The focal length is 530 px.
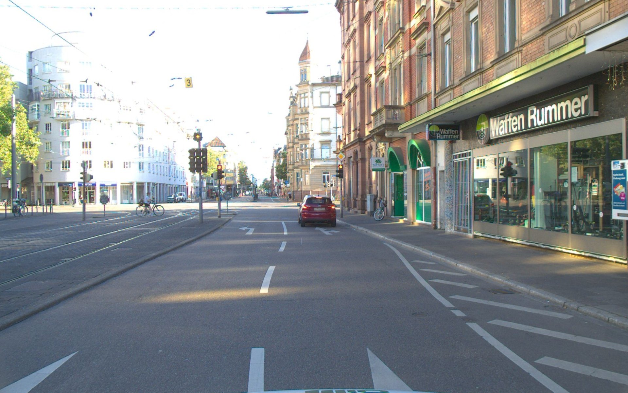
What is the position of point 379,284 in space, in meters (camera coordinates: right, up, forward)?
(1.04, -1.49, 9.10)

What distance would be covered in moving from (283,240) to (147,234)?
5318mm

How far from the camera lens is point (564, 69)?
33.3 ft

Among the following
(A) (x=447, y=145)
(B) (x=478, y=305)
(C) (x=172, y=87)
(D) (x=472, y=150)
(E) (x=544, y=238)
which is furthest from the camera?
(C) (x=172, y=87)

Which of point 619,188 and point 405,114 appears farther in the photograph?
point 405,114

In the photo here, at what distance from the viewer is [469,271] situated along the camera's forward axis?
1081cm

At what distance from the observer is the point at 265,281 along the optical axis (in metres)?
9.24

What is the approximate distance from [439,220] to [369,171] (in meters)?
13.9

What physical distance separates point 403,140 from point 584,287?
57.1ft

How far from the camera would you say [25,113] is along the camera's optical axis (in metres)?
78.5

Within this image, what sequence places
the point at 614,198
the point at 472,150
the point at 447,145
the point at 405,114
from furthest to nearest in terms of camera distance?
1. the point at 405,114
2. the point at 447,145
3. the point at 472,150
4. the point at 614,198

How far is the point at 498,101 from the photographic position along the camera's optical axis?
13777 millimetres

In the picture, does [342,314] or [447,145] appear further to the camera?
[447,145]

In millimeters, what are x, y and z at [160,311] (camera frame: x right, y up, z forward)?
(-2078, -1475, 6895)

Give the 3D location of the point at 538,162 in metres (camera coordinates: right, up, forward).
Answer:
(5.53, 0.75, 13.32)

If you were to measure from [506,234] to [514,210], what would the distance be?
2.14 m

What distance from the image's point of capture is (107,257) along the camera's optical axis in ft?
39.8

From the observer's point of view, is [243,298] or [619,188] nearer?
[243,298]

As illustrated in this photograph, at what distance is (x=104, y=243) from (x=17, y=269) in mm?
5536

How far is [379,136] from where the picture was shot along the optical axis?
89.7 ft

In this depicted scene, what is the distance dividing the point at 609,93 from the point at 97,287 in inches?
392

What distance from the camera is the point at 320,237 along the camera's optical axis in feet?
62.7

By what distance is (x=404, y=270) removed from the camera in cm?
1079
